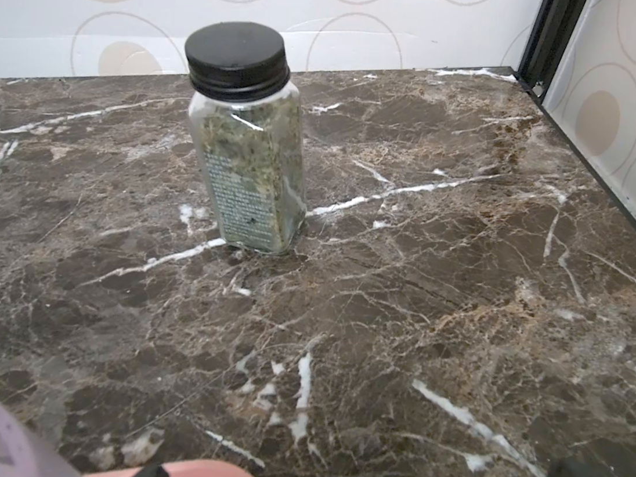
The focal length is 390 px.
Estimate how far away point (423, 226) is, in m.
0.258
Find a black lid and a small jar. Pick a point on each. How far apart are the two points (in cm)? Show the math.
Black lid: at (234, 53), depth ≈ 16.1 cm
Small jar: at (246, 109), depth ≈ 16.7 cm
Difference in the image plane ≈ 2.0 cm
Depth difference = 16.7 - 16.1 = 0.6 cm
Total distance = √(difference in the image plane² + depth difference²) = √(2.0² + 0.6²) = 2.1 cm
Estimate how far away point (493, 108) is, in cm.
35.4
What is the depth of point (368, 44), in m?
0.409
